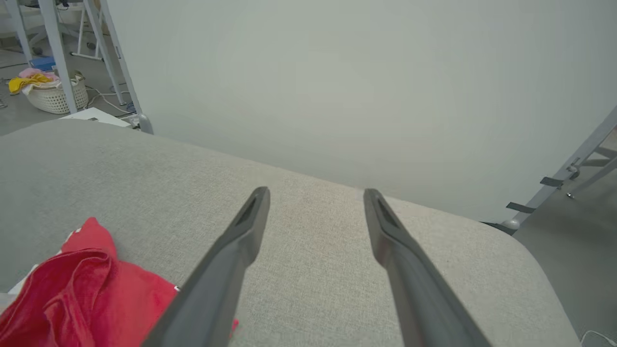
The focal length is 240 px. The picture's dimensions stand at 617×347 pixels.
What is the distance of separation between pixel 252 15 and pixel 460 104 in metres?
0.48

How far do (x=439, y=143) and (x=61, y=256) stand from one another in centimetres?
65.6

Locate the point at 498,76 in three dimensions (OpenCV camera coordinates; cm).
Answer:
(36.5, -18.4, 43.8)

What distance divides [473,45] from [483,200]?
390 millimetres

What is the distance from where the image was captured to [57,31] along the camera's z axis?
888mm

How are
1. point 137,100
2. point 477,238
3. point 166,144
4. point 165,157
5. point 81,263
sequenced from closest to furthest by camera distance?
point 81,263
point 477,238
point 165,157
point 166,144
point 137,100

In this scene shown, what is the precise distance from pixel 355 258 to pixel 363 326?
0.08 metres

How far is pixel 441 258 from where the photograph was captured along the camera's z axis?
34.7 centimetres

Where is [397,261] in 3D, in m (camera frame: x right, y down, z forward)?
(0.028, 0.028, 0.073)

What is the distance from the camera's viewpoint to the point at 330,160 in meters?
0.68

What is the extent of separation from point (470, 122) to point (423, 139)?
0.326 feet

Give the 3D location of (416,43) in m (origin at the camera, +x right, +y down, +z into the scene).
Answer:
(0.210, -0.248, 0.449)

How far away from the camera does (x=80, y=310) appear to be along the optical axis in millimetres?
191

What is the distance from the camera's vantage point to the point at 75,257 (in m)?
0.21

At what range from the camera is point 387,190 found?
2.225 ft

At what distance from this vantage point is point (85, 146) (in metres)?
0.45

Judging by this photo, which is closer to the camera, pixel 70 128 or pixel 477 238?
pixel 477 238

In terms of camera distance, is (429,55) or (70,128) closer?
(429,55)

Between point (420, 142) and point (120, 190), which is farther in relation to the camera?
point (420, 142)

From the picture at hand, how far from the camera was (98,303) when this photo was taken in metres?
0.21

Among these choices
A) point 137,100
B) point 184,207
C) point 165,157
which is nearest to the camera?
point 184,207

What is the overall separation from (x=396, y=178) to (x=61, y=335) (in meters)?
0.66

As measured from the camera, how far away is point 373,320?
0.26m
